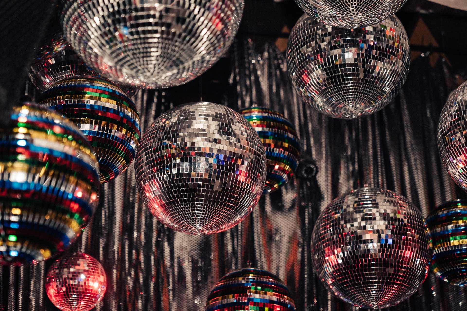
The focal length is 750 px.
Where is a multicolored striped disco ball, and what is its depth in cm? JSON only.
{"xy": [99, 119], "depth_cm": 162.0}
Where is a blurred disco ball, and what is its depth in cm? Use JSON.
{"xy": [201, 168], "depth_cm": 151.3}
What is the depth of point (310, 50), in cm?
174.8
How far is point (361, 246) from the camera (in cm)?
169.8
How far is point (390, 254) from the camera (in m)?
1.678
